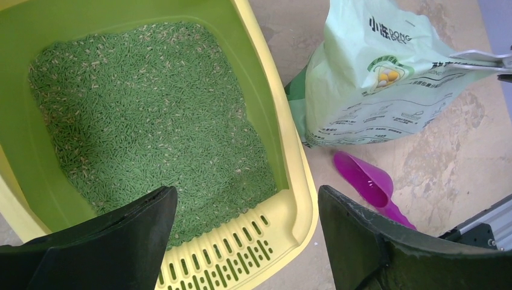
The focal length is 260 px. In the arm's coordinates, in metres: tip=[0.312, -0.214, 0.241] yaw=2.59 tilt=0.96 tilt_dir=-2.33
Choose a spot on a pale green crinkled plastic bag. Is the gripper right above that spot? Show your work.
Pale green crinkled plastic bag: at (383, 78)
Going straight down, the gripper lands at: (208, 180)
Gap right in the image ~ 0.125 m
Gap up in the image ~ 0.090 m
Image right, in the arm's axes = (cos(yaw), sin(yaw)) = (cos(2.59), sin(2.59)) = (-0.852, 0.524)
Image up, in the arm's axes = (-sin(yaw), cos(yaw)) = (-0.524, -0.852)
Move = gap right * image right + gap up * image up = 0.125 * (-0.852, 0.524) + 0.090 * (-0.524, -0.852) = (-0.154, -0.011) m
Target = tip + move = (0.312, -0.214) + (-0.154, -0.011) = (0.158, -0.225) m
Distance to move = sqrt((-0.154)**2 + (-0.011)**2) = 0.154 m
Lined up (within 0.02 m)? 0.154 >= 0.02, so no
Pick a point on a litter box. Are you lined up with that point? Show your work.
Litter box: at (228, 260)
Going straight down, the gripper lands at: (208, 180)
Gap right in the image ~ 0.016 m
Gap up in the image ~ -0.083 m
Image right, in the arm's axes = (cos(yaw), sin(yaw)) = (cos(2.59), sin(2.59)) = (-0.852, 0.524)
Image up, in the arm's axes = (-sin(yaw), cos(yaw)) = (-0.524, -0.852)
Move = gap right * image right + gap up * image up = 0.016 * (-0.852, 0.524) + (-0.083) * (-0.524, -0.852) = (0.030, 0.079) m
Target = tip + move = (0.312, -0.214) + (0.030, 0.079) = (0.342, -0.135) m
Distance to move = sqrt(0.030**2 + 0.079**2) = 0.085 m
Lined up (within 0.02 m)? 0.085 >= 0.02, so no
